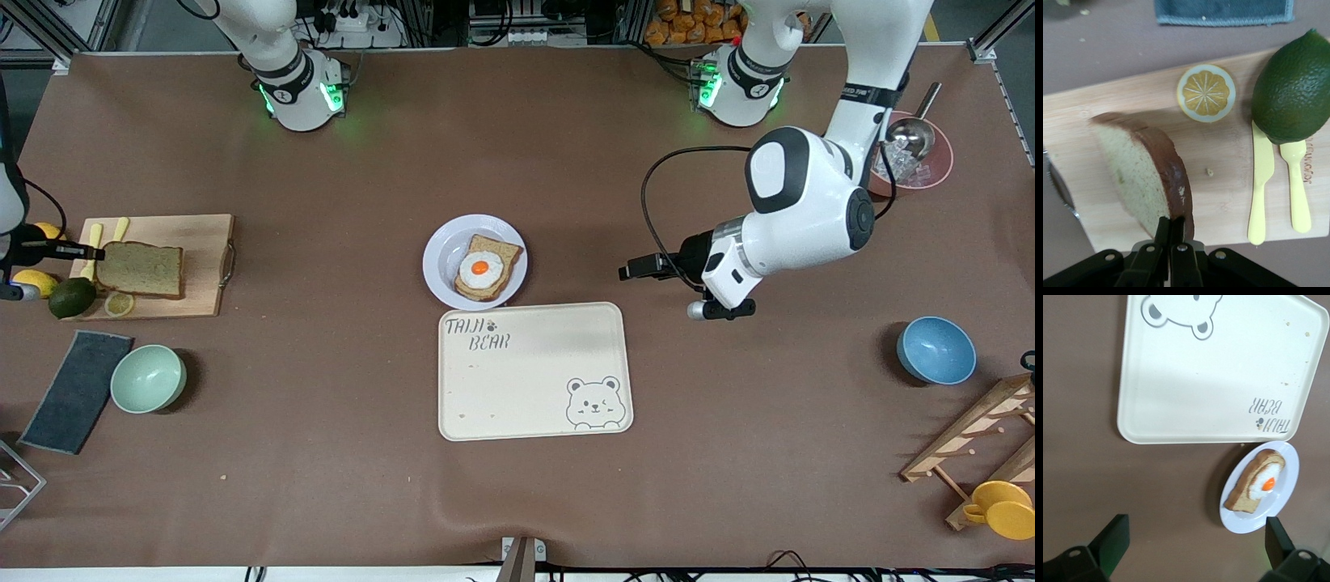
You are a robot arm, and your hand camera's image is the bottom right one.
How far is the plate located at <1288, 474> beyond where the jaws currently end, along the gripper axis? 14.1 in.
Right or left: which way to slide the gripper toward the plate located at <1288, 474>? Right.
